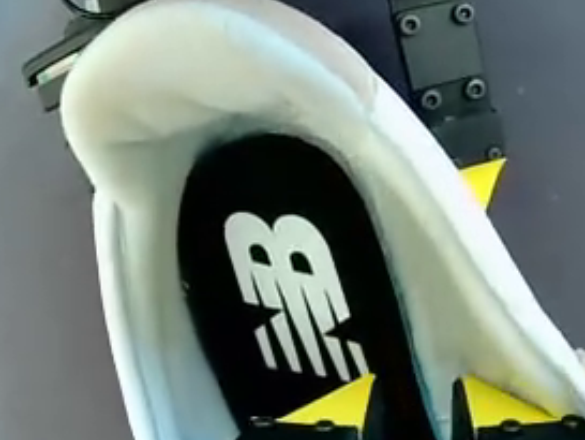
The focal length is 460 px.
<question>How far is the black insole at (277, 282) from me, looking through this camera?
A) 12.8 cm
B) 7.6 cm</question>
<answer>A</answer>
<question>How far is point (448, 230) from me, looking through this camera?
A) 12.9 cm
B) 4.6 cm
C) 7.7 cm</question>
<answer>C</answer>
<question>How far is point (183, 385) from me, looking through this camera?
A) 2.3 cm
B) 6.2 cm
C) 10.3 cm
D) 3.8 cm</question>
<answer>C</answer>
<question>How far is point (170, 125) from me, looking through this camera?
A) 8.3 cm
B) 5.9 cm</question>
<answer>A</answer>
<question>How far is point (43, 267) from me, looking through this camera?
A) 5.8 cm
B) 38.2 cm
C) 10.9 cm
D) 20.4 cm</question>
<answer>D</answer>
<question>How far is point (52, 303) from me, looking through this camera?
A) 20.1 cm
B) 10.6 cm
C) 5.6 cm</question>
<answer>A</answer>
